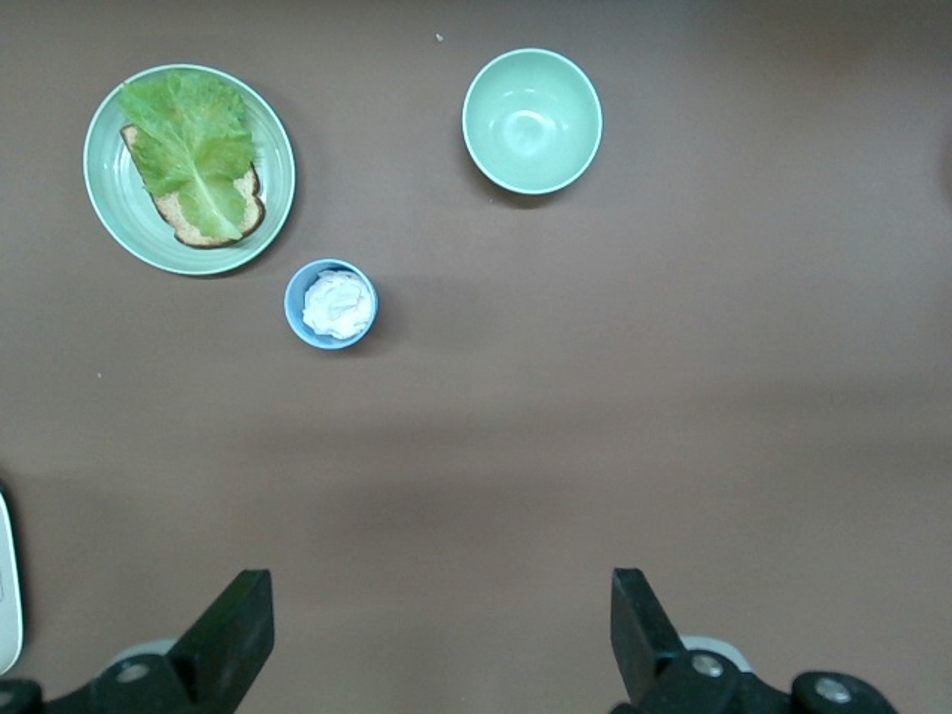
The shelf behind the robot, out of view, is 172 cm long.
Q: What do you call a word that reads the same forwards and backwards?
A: A word that reads the same in both directions is called a palindrome.
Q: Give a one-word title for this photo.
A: Sandwich
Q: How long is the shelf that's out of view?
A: 172 cm
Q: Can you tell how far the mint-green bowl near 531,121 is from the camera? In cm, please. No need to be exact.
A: 59cm
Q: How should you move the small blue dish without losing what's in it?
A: Keep it level and move slowly
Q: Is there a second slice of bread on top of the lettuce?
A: No, the lettuce is uncovered
